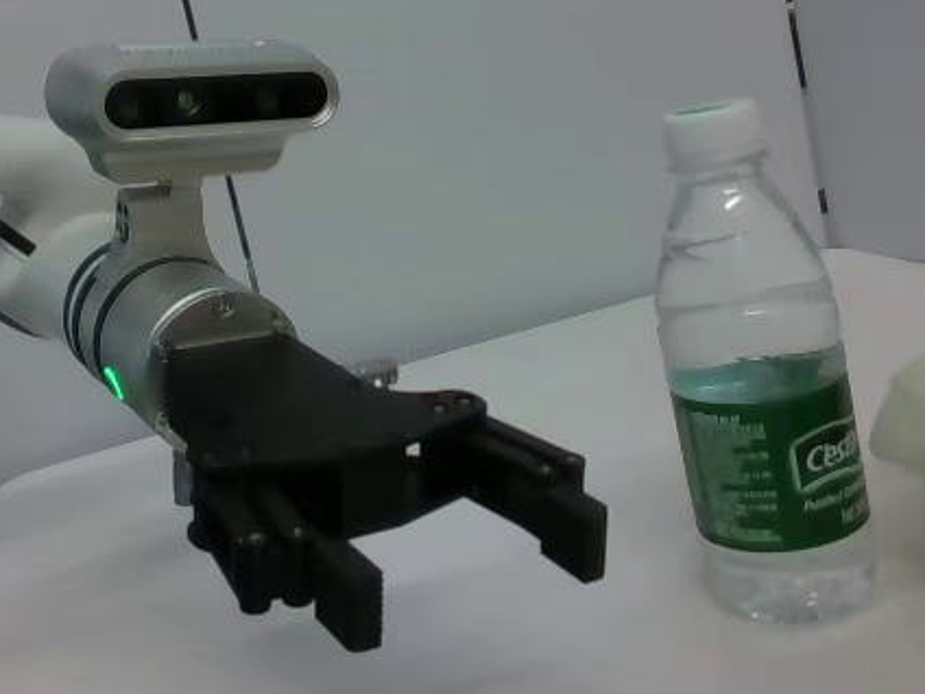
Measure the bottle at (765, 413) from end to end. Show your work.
Physical size ≈ 17.9 cm
Edge pixels: (707, 105), (805, 621)
Size in the image = √((805 - 707)² + (621 - 105)²) = 525 px
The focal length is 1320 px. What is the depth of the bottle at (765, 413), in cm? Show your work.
Distance from the camera = focal length × physical size / size in the image = 1320 × 17.9 / 525 = 45.0 cm
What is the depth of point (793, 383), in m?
0.44
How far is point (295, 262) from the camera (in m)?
0.88
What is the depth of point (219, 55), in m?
0.43
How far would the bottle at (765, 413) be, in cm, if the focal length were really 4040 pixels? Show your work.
Distance from the camera = focal length × physical size / size in the image = 4040 × 17.9 / 525 = 137.7 cm
